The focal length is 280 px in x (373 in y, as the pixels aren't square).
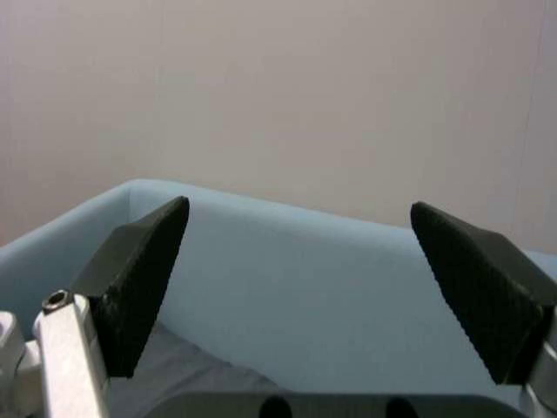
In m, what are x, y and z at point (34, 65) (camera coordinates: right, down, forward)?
(-1.212, -0.541, 1.394)

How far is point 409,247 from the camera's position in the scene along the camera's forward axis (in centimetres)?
64.9

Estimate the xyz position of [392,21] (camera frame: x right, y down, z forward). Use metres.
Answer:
(0.304, -0.373, 0.738)

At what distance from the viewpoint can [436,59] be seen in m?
0.707

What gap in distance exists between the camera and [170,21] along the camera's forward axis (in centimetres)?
103.0

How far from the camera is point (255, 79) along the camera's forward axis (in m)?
0.914

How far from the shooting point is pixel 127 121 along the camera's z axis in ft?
3.829

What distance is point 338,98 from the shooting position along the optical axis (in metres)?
0.813

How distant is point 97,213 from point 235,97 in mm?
540

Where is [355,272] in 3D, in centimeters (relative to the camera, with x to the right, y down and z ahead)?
(19.5, 11.5, 69.8)

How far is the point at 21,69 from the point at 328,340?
180.8 centimetres

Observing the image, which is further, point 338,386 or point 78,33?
point 78,33

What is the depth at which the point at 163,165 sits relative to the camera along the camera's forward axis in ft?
3.635

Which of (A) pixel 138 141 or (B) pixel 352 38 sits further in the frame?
(A) pixel 138 141

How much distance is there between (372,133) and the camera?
2.571 feet

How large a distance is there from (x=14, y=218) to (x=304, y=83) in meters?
1.748

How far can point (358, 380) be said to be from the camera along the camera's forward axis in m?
0.704

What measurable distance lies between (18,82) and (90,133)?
0.595 meters

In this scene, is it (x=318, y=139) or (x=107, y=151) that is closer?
(x=318, y=139)

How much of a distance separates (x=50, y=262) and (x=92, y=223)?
0.464 ft

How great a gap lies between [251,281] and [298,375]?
23.5 cm
